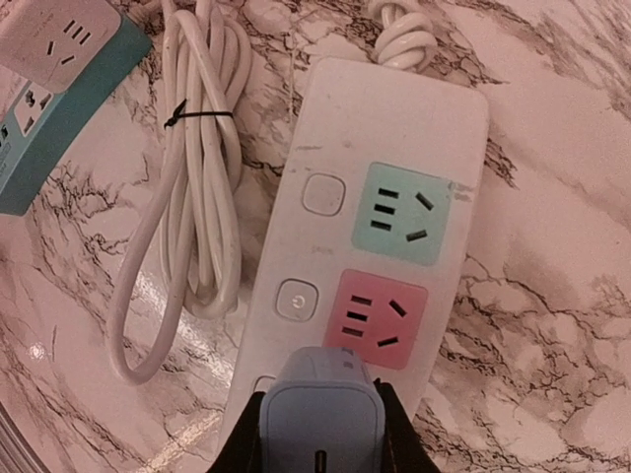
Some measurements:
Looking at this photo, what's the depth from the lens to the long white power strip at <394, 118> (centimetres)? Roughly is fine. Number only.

13

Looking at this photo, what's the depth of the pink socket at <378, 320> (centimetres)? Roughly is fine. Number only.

12

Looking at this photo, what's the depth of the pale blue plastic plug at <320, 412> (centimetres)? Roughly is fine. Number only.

7

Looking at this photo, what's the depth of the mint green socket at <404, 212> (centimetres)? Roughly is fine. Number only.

12

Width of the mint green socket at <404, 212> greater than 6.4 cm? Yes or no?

no

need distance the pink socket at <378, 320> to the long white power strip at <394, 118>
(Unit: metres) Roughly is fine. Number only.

0.08

